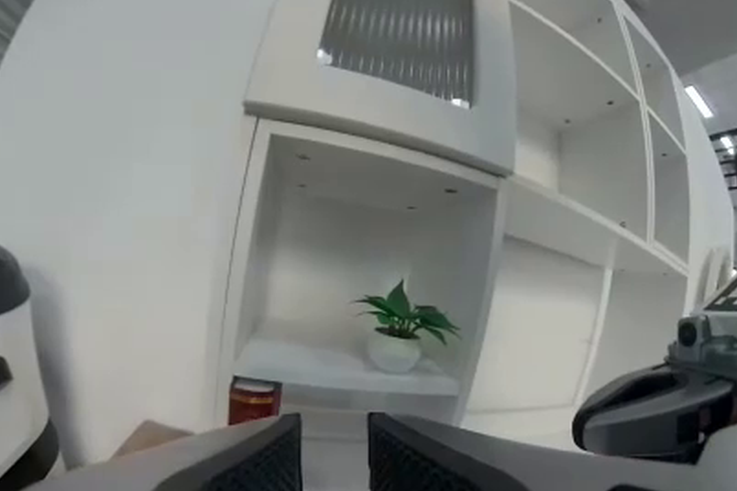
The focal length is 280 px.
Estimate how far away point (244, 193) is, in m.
0.252
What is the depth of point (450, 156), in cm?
27.2
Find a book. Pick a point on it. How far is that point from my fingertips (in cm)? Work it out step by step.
Where the fingertips would meet: at (355, 404), depth ≈ 11.0 cm
Book: at (253, 402), depth ≈ 25.3 cm
Ahead = object depth - fingertip depth = 25.3 - 11.0 = 14.3 cm
Right of the fingertips ≈ -8.9 cm
Down from the fingertips ≈ 7.0 cm
Distance = √(ahead² + right² + down²) = √(14.3² + (-8.9)² + 7.0²) = 18.2 cm
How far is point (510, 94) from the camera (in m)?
0.269
